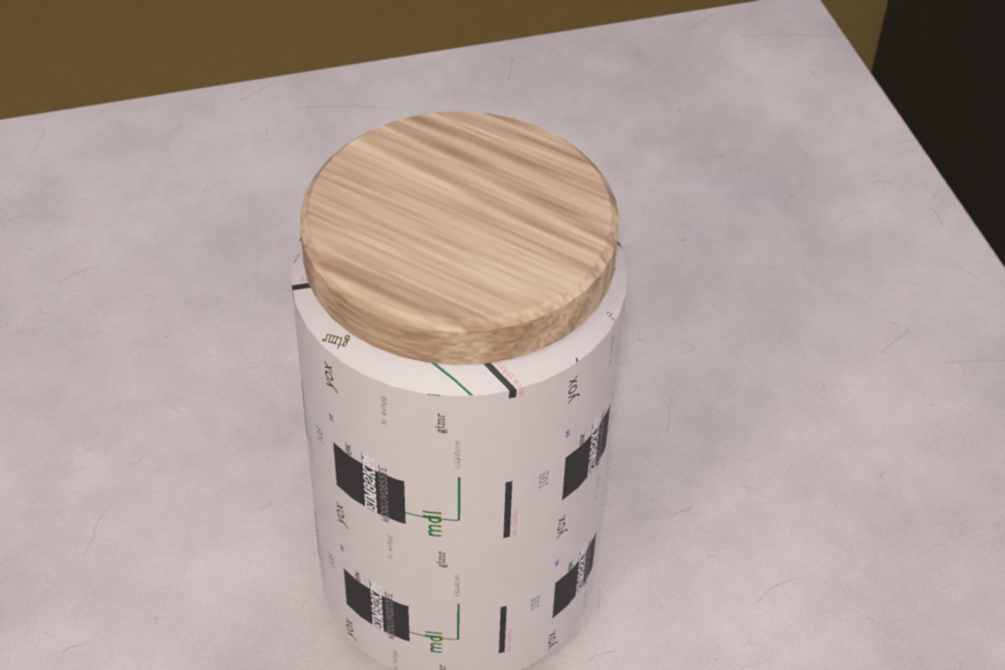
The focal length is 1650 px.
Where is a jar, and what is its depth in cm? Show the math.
Position in the image: (458, 385)
Edge pixels: (302, 390), (614, 390)
Size in pixels = 614 - 302 = 312 px
True size ≈ 7.8 cm
Distance = focal length · true size / size in pixels = 1650 · 7.8 / 312 = 41.2 cm
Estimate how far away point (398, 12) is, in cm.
202.0
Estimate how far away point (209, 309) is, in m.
0.57
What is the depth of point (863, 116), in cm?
65.1
